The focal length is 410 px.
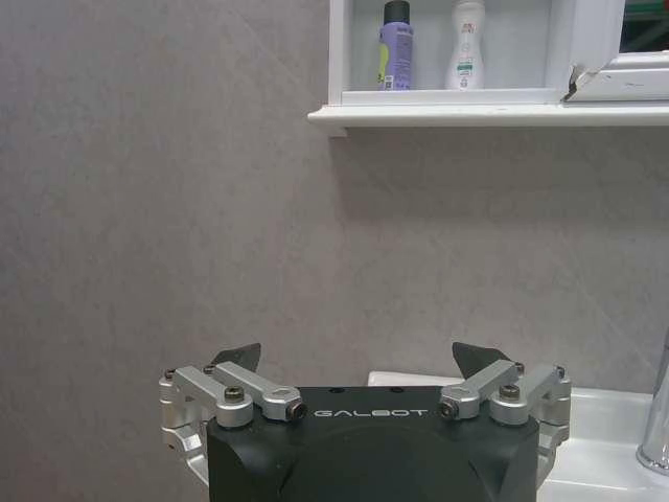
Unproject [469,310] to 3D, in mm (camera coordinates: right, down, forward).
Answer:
(203, 80, 627)

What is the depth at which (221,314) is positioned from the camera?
0.70 m

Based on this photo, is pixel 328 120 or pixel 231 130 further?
pixel 231 130

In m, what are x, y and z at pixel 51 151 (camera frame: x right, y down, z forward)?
(-0.500, -0.187, 0.712)

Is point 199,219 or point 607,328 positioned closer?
point 607,328

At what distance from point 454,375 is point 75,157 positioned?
2.418ft

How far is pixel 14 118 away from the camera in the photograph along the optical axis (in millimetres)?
714

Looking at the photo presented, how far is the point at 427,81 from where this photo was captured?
0.59 meters

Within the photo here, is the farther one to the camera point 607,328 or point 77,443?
point 77,443

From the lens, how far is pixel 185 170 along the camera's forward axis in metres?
0.68

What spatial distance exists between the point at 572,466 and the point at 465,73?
54.2 cm

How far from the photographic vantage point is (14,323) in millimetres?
779

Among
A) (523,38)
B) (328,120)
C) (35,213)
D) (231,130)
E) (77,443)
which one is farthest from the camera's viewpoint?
(77,443)

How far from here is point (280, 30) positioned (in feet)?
2.03

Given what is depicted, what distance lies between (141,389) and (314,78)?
0.63 m

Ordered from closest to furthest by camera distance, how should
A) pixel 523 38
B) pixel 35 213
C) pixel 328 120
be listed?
pixel 328 120, pixel 523 38, pixel 35 213

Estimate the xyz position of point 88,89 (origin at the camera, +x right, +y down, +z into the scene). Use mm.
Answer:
(-419, -284, 685)

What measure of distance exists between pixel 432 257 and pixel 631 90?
1.028 feet

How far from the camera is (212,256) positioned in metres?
0.69

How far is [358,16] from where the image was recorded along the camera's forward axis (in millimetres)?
587

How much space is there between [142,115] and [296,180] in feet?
0.93

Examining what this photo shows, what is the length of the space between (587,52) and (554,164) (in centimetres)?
16.0

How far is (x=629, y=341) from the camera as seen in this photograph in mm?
594
